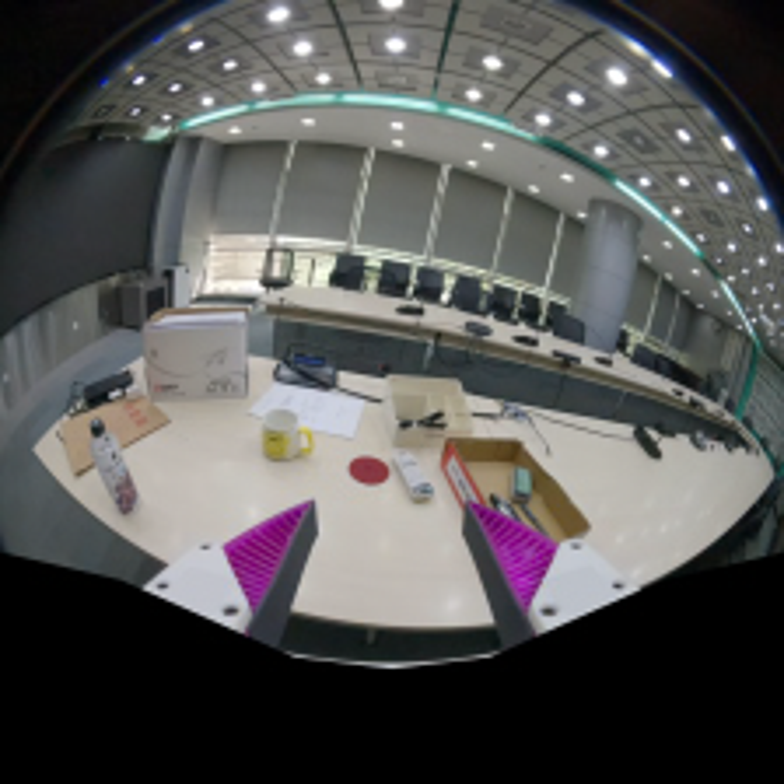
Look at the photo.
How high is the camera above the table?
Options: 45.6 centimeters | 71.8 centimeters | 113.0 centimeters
45.6 centimeters

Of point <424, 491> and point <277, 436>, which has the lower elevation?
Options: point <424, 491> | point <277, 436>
point <424, 491>

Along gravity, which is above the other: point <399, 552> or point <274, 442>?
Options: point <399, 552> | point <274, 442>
point <274, 442>

